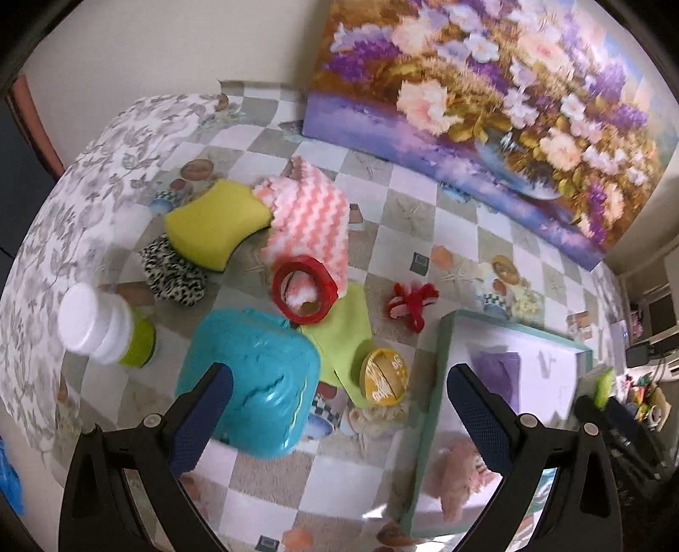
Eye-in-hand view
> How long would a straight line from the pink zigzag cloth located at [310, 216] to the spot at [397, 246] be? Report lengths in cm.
10.0
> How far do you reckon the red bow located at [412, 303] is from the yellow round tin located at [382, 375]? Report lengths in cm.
7.3
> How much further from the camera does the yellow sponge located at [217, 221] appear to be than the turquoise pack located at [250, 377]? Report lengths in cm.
7.5
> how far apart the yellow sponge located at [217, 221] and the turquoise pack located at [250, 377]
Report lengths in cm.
14.6
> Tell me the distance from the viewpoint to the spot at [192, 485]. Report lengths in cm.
16.4
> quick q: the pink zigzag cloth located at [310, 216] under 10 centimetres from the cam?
no
